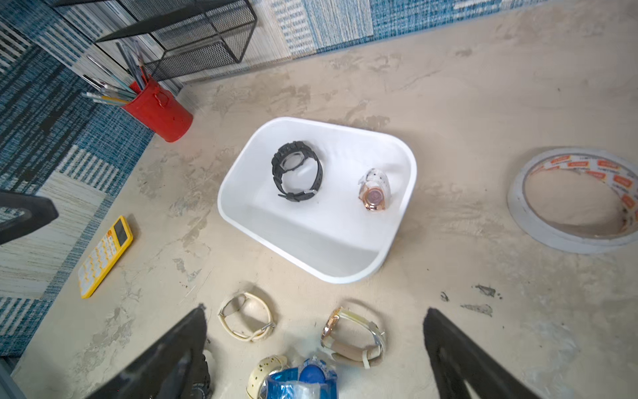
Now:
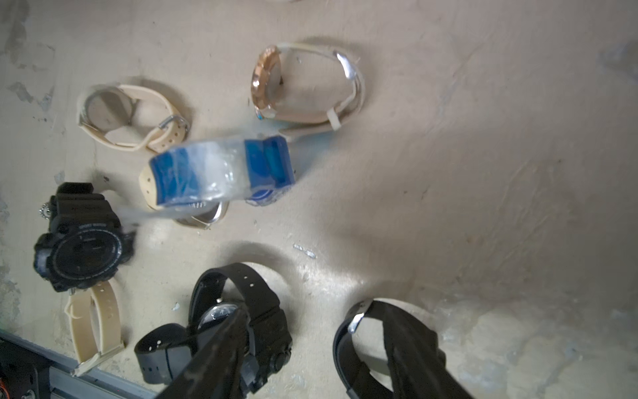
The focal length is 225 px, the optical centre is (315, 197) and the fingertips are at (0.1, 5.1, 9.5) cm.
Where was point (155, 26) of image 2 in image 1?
[271, 259]
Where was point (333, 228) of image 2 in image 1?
out of view
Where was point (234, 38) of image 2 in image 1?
[314, 283]
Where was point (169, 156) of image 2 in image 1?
[284, 389]
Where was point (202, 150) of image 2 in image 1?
[300, 390]
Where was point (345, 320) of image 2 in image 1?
out of view
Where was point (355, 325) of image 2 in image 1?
out of view
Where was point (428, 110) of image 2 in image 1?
[425, 372]
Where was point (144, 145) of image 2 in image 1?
[250, 339]
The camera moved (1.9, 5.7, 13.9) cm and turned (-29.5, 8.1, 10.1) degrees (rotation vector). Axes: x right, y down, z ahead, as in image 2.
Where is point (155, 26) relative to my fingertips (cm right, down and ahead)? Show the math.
In image 1: (271, 259)
Lens distortion: small, but non-square pixels can throw off triangulation
Depth by eye ≈ 17.7 cm
Right of the camera ≈ -12.7 cm
Down from the camera ≈ -12.7 cm
Offset = (right, down, depth) - fingertips = (-12.7, -12.7, 17.7) - (0.1, 5.1, 9.5) = (-12.8, -17.8, 8.2) cm
Would closing now pinch that exact spot? no
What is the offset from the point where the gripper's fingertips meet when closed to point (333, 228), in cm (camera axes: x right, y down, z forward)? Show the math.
In image 1: out of view, so can't triangulate
Depth by eye ≈ 14.9 cm
Right of the camera ≈ 1.2 cm
Down from the camera ≈ 1.9 cm
Offset = (right, down, depth) - fingertips = (1.2, 1.9, 14.9) - (0.1, 5.1, 9.5) = (1.1, -3.2, 5.4) cm
Would closing now pinch that exact spot? no
